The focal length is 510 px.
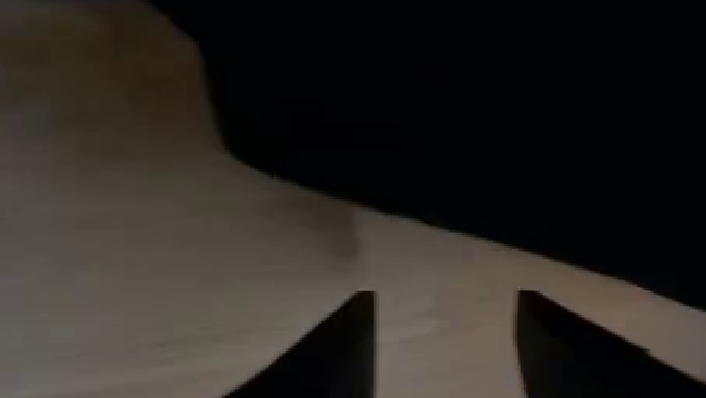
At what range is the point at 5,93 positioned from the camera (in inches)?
3.77

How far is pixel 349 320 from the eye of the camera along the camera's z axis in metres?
0.085

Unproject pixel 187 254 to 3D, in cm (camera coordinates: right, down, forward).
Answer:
(-3.8, 1.3, 12.2)

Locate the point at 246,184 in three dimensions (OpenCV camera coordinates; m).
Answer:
(-0.023, -0.003, 0.113)

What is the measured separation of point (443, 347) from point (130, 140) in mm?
106

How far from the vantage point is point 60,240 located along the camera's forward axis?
4.51 inches

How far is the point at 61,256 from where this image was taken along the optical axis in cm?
11.7

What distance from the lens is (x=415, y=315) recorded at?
146mm

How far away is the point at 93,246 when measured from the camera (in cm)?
11.7

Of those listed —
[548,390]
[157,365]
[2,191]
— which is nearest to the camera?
[548,390]

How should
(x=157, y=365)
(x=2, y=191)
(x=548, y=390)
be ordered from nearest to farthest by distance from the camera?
(x=548, y=390) < (x=2, y=191) < (x=157, y=365)

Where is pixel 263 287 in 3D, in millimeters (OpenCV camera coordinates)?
(-22, 23, 131)

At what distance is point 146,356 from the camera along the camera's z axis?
0.454 feet

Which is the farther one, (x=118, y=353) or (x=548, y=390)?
(x=118, y=353)

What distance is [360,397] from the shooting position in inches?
3.34

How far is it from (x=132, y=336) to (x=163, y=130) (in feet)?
0.198

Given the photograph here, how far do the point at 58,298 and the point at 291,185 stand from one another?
2.41 inches

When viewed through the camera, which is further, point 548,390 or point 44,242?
point 44,242

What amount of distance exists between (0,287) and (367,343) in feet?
0.283

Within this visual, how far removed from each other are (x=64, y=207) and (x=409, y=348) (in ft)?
0.324

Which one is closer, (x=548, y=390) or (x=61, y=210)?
(x=548, y=390)

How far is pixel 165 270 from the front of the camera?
12.3 cm

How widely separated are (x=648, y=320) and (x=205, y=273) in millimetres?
147
